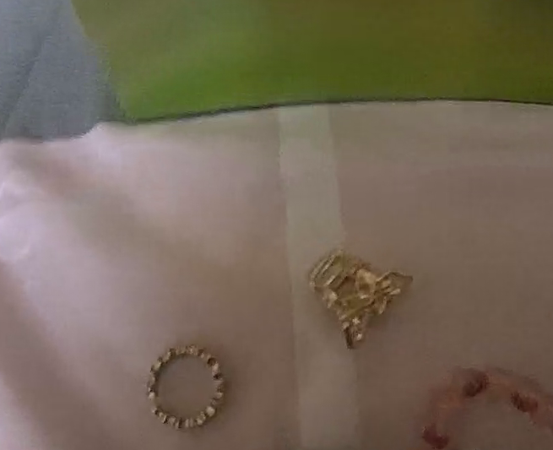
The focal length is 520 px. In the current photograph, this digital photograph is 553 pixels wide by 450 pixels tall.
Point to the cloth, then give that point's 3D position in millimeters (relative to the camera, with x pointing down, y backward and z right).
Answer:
[42,271], at (11, -155, -76)

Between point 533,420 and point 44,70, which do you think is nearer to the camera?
point 533,420

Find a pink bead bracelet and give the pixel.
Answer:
[515,429]

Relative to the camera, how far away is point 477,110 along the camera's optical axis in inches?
6.33

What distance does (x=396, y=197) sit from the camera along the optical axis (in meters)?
0.149

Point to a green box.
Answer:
(465, 26)

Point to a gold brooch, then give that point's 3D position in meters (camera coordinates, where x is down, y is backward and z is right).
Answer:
[360,294], at (0.018, -0.135, 0.022)

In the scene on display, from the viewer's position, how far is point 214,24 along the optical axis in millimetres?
142

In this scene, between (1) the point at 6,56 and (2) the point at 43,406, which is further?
(1) the point at 6,56

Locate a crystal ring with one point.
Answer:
[188,385]

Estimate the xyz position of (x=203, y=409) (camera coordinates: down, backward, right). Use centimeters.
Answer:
(4.6, -12.7, -2.0)

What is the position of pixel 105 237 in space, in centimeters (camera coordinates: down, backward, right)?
(0.2, -15.7, -5.4)

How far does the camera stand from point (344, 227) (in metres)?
0.146

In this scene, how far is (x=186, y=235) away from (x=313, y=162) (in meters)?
0.044

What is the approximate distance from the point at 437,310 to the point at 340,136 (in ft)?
0.209

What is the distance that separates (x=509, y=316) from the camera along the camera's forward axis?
4.97 inches

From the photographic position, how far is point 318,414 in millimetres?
122

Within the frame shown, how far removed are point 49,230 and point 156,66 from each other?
6.2 centimetres

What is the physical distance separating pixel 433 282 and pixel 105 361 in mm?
94

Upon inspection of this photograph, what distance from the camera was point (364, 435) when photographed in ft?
0.385

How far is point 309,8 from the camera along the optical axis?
5.35 inches

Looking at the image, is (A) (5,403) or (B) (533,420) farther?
(A) (5,403)
